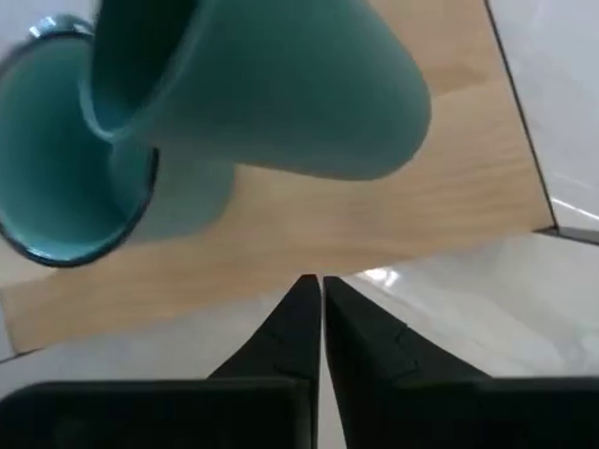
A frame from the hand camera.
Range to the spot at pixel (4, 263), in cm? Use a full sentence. Along the camera's viewing axis, the spot at pixel (4, 263) is 24.6 cm out.
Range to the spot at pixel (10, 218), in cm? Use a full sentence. Along the camera's viewing axis, the spot at pixel (10, 218) is 20.1 cm out.
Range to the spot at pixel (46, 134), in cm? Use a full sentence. Along the camera's viewing axis, the spot at pixel (46, 134) is 22.8 cm out.
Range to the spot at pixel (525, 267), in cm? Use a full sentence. Along the camera's viewing axis, the spot at pixel (525, 267) is 22.1 cm out.
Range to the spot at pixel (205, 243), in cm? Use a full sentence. Along the camera's viewing axis, the spot at pixel (205, 243) is 26.9 cm out.
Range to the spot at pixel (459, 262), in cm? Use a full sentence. Along the camera's viewing axis, the spot at pixel (459, 262) is 22.7 cm out.
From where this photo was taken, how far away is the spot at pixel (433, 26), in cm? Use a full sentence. In this image, the depth of the spot at pixel (433, 26) is roughly 22.4 cm.
